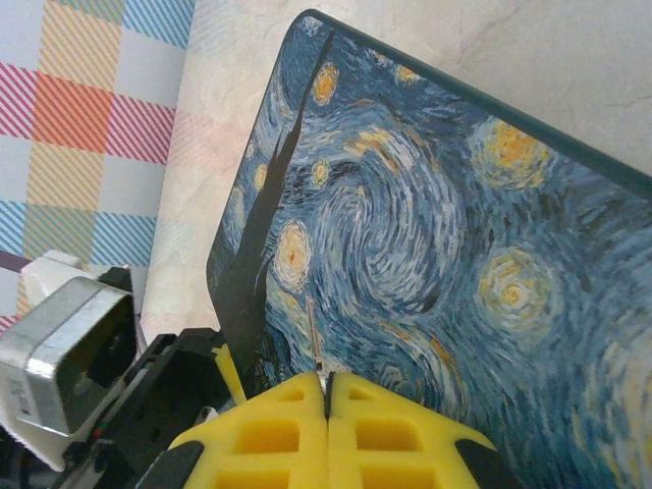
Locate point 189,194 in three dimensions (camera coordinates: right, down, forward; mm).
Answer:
(-156, -62, 475)

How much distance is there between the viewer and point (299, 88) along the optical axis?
133 millimetres

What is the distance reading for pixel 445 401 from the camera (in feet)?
0.267

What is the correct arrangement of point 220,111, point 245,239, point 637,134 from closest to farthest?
point 637,134 < point 245,239 < point 220,111

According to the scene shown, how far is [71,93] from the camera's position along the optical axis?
1.758ft

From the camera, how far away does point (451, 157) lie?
0.083 meters

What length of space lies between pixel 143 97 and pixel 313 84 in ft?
1.807

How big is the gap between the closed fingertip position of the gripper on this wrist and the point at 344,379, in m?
0.010

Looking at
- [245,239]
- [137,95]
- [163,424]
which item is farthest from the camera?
[137,95]

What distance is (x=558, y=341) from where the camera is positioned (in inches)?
2.55

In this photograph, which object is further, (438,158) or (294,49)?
(294,49)

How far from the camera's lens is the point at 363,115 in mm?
106

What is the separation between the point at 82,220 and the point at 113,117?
0.160 metres

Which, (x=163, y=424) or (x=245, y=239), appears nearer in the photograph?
(x=245, y=239)

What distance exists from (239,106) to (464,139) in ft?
1.071

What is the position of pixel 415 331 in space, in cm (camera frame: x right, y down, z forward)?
(2.1, 1.9, 8.9)

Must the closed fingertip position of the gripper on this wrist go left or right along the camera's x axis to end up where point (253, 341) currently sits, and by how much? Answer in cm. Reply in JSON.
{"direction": "left", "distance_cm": 2.7}

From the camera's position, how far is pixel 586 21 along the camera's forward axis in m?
0.134

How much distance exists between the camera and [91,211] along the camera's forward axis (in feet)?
1.957

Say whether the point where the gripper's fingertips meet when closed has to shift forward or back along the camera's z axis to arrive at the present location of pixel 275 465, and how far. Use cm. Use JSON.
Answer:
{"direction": "back", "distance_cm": 3.4}

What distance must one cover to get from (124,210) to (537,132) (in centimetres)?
65.2

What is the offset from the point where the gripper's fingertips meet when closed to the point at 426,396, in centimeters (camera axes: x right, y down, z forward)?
(2.1, -0.3, -0.7)

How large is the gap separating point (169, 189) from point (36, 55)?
0.230 meters

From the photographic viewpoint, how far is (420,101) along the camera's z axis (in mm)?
90

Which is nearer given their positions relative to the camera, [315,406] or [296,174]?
[315,406]

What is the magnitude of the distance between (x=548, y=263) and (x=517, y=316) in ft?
0.036

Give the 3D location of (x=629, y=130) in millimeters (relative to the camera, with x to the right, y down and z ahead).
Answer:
(95, -35, 122)
